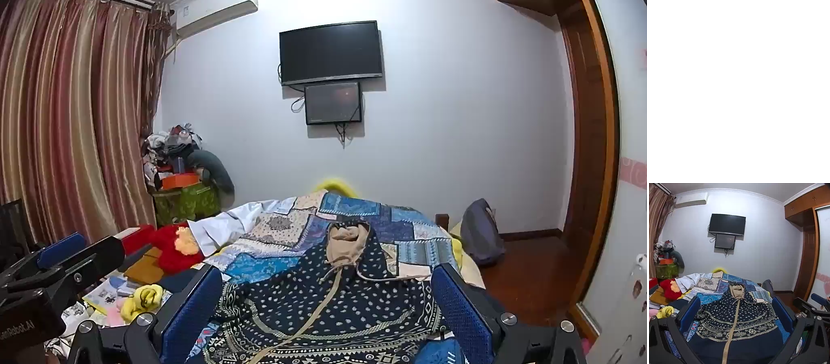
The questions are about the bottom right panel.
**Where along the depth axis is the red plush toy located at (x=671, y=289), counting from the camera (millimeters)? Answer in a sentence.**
The estimated depth of the red plush toy located at (x=671, y=289) from the camera is 586 mm.

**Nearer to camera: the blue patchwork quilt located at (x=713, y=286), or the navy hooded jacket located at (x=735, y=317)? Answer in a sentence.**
Of the blue patchwork quilt located at (x=713, y=286) and the navy hooded jacket located at (x=735, y=317), the camera is closer to the navy hooded jacket.

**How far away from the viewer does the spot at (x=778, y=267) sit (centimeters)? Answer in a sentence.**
In this image, the depth of the spot at (x=778, y=267) is roughly 207.1 cm.

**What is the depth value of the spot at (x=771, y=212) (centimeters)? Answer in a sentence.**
In this image, the depth of the spot at (x=771, y=212) is roughly 170.8 cm.

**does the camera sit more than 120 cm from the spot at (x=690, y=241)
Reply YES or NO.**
YES.

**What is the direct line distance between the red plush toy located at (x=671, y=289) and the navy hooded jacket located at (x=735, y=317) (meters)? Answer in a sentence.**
Measured in 3D, the distance from the red plush toy located at (x=671, y=289) to the navy hooded jacket located at (x=735, y=317) is 0.624 m.

